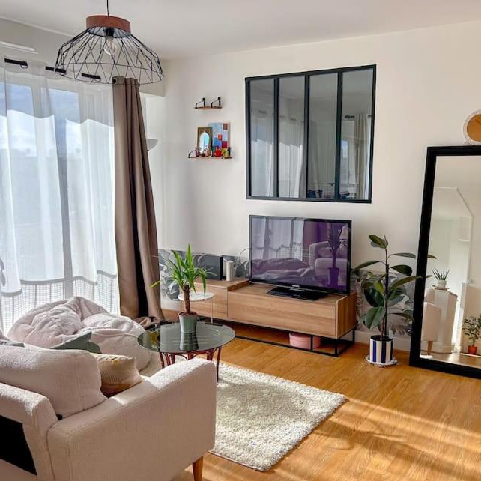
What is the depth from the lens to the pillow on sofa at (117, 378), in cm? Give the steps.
Edges: (100, 353), (110, 396)
True span across the view ≈ 18.2 cm
Span in the image = √((110 − 100)² + (396 − 353)²) = 44 px
Focal length ≈ 520 px
Distance = focal length × true span ÷ span in the image = 520 × 18.2 ÷ 44 = 215.1 cm
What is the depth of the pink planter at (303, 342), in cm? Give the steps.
Edges: (289, 339), (320, 344)
True span across the view ≈ 27.2 cm
Span in the image = √((320 − 289)² + (344 − 339)²) = 31 px
Distance = focal length × true span ÷ span in the image = 520 × 27.2 ÷ 31 = 456.3 cm
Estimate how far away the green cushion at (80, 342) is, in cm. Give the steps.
Edges: (54, 347), (101, 351)
True span across the view ≈ 21.3 cm
Span in the image = √((101 − 54)² + (351 − 347)²) = 47 px
Distance = focal length × true span ÷ span in the image = 520 × 21.3 ÷ 47 = 235.7 cm
